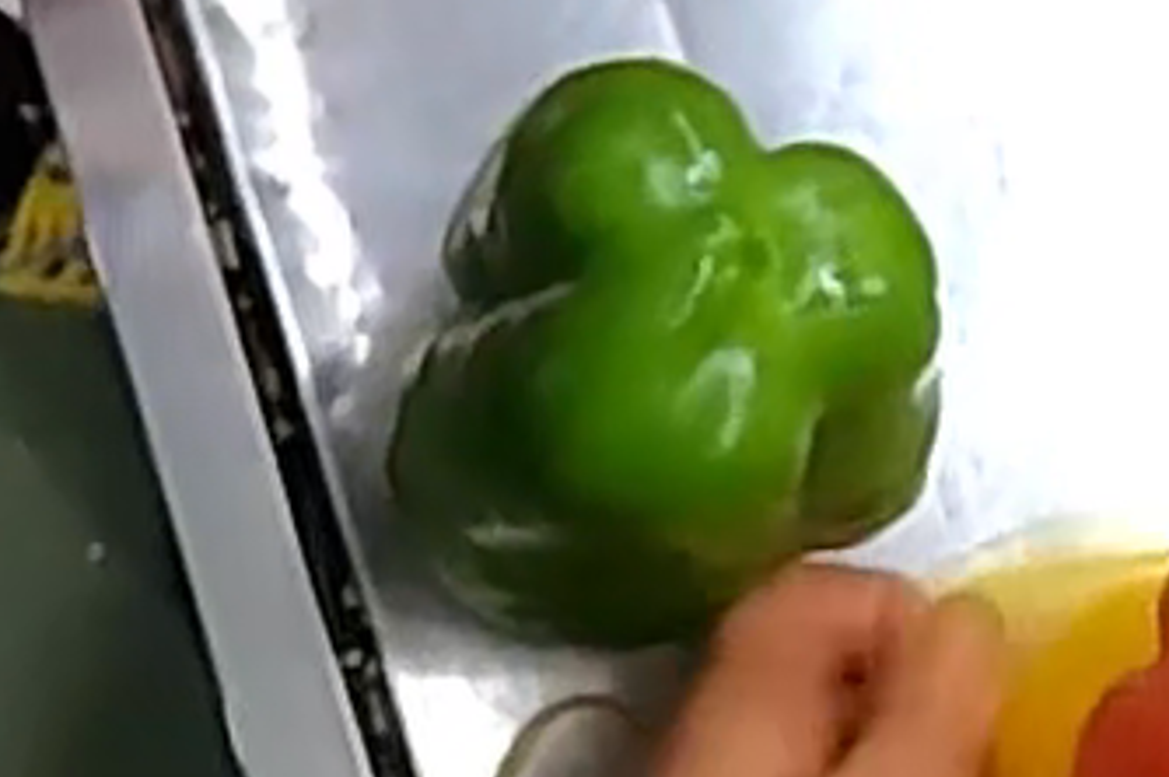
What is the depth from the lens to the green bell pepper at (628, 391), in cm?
37.2
